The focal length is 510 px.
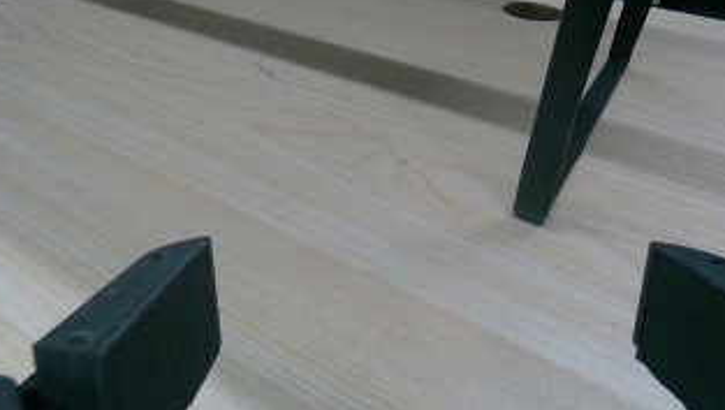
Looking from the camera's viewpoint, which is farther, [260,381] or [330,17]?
[330,17]

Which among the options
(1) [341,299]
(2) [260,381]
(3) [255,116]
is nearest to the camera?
(2) [260,381]

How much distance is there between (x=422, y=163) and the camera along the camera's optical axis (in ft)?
0.735

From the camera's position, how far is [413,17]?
15.08 inches

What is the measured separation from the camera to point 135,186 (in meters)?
0.206

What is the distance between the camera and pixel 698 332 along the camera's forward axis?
7.5cm

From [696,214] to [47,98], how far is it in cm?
30.9

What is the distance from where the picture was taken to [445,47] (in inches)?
13.24

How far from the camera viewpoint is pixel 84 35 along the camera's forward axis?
1.099ft

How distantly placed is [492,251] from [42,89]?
0.810 ft

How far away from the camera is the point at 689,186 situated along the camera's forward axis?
8.42 inches

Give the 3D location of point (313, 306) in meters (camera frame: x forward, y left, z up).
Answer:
(0.157, 0.015, -0.032)

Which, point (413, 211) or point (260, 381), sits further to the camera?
point (413, 211)

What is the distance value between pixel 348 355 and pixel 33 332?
9.2cm

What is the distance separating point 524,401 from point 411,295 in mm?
47

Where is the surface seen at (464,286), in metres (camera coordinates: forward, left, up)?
(0.165, -0.034, -0.027)

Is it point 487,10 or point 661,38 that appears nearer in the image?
point 661,38

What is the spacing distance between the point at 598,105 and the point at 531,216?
0.116 m

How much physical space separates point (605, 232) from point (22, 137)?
25.5cm

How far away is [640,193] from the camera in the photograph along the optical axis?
20.9 cm

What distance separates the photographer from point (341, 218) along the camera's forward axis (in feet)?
0.629

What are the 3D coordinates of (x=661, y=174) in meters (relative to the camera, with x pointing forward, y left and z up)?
(0.220, -0.133, 0.013)

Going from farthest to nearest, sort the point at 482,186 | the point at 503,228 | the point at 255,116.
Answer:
the point at 255,116 → the point at 482,186 → the point at 503,228
